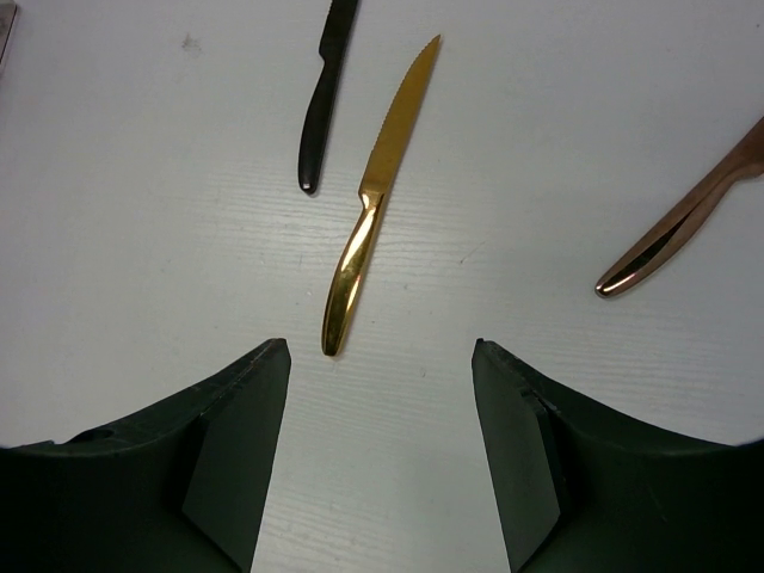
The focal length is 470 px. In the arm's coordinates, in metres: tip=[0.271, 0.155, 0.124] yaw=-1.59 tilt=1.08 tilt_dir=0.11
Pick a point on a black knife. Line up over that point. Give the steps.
Black knife: pixel (338, 26)
Spot straight below the gripper: (433, 364)
Gap right in the picture ≈ -0.057 m
Gap up in the picture ≈ 0.230 m
Picture right, in the arm's axes = (cos(yaw), sin(yaw)) = (cos(-1.59), sin(-1.59)) = (-0.019, -1.000)
Picture up, in the arm's axes = (-sin(yaw), cos(yaw)) = (1.000, -0.019)
Move = gap right · picture right + gap up · picture up = -0.057 · (-0.019, -1.000) + 0.230 · (1.000, -0.019) = (0.231, 0.053) m
Target = tip + move = (0.271, 0.155) + (0.231, 0.053) = (0.502, 0.208) m
Distance to move = √(0.231² + 0.053²) = 0.237 m
Lined up to begin with (within 0.02 m)? 0.237 ≥ 0.02, so no
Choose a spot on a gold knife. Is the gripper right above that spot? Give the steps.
Gold knife: pixel (386, 158)
Spot straight below the gripper: (433, 364)
Gap right in the picture ≈ -0.025 m
Gap up in the picture ≈ 0.129 m
Picture right, in the arm's axes = (cos(yaw), sin(yaw)) = (cos(-1.59), sin(-1.59)) = (-0.019, -1.000)
Picture up, in the arm's axes = (-sin(yaw), cos(yaw)) = (1.000, -0.019)
Move = gap right · picture right + gap up · picture up = -0.025 · (-0.019, -1.000) + 0.129 · (1.000, -0.019) = (0.129, 0.023) m
Target = tip + move = (0.271, 0.155) + (0.129, 0.023) = (0.400, 0.178) m
Distance to move = √(0.129² + 0.023²) = 0.131 m
Lined up (within 0.02 m)? 0.131 ≥ 0.02, so no
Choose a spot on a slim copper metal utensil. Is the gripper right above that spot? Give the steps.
Slim copper metal utensil: pixel (675, 229)
Spot straight below the gripper: (433, 364)
Gap right in the picture ≈ 0.131 m
Gap up in the picture ≈ 0.069 m
Picture right, in the arm's axes = (cos(yaw), sin(yaw)) = (cos(-1.59), sin(-1.59)) = (-0.019, -1.000)
Picture up, in the arm's axes = (-sin(yaw), cos(yaw)) = (1.000, -0.019)
Move = gap right · picture right + gap up · picture up = 0.131 · (-0.019, -1.000) + 0.069 · (1.000, -0.019) = (0.067, -0.132) m
Target = tip + move = (0.271, 0.155) + (0.067, -0.132) = (0.338, 0.023) m
Distance to move = √(0.067² + (-0.132)²) = 0.148 m
Lined up (within 0.02 m)? 0.148 ≥ 0.02, so no
